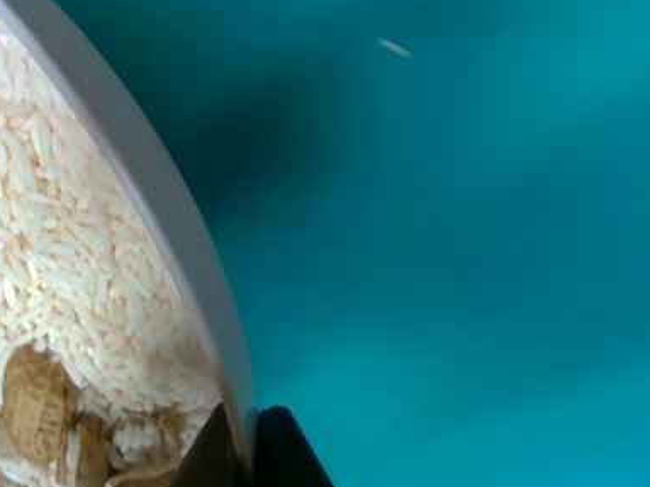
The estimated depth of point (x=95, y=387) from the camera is 10.9 cm.
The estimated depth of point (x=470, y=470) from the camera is 21.3 cm.
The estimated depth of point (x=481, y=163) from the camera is 18.0 cm.
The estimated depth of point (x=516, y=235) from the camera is 18.5 cm.
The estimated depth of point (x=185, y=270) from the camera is 7.5 cm.
